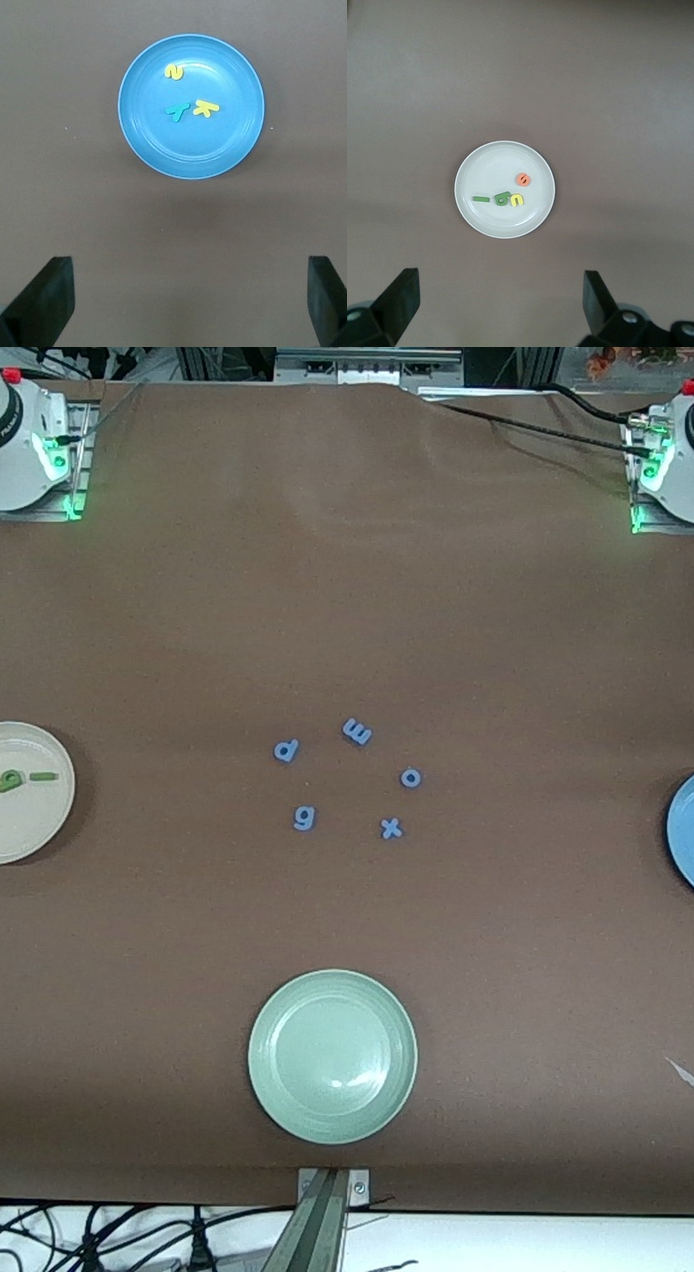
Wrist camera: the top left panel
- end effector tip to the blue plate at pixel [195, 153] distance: 0.395 m
